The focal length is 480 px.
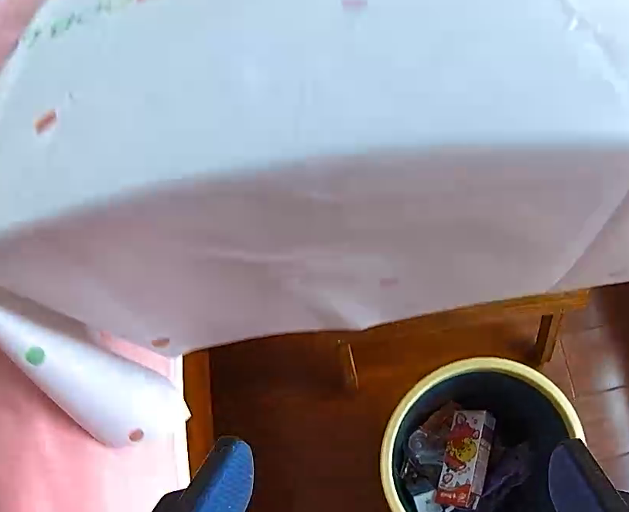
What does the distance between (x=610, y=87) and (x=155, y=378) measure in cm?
34.4

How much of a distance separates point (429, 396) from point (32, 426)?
1.486 ft

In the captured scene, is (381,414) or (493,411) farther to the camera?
(381,414)

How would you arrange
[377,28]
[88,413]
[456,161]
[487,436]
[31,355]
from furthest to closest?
[487,436]
[88,413]
[31,355]
[377,28]
[456,161]

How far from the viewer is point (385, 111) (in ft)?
0.579

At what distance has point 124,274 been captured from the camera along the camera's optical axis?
0.766ft

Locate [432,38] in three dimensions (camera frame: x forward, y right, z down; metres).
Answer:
(0.195, 0.049, -0.100)

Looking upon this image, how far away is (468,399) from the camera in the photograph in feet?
2.073

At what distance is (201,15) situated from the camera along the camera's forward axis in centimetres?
23.1

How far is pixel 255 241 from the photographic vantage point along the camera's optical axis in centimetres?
22.0

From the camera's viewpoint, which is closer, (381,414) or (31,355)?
(31,355)

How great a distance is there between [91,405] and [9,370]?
0.088 meters

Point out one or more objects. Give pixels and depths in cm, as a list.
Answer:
- round bin (396, 496): 48.6 cm
- table (348, 89): 18.5 cm

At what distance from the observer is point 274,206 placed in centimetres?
19.7

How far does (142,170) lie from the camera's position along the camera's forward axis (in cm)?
18.4

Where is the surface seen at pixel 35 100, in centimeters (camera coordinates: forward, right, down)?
(22.9, -16.2, -9.3)

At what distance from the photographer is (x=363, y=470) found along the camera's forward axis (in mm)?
714

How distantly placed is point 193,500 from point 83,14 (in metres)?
0.314
